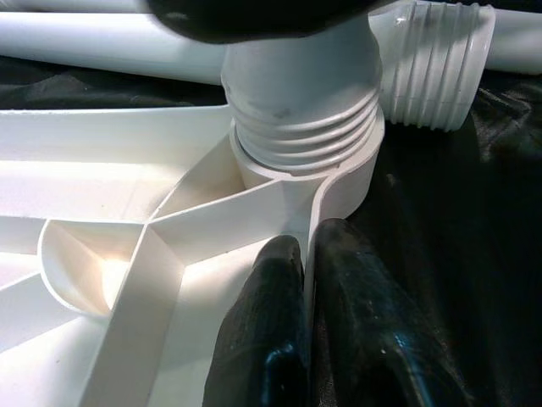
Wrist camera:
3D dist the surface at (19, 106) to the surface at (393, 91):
22 cm
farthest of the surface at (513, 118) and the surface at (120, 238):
the surface at (513, 118)
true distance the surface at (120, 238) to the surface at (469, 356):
13 cm
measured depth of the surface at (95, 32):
19 cm
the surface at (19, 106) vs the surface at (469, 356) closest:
the surface at (469, 356)
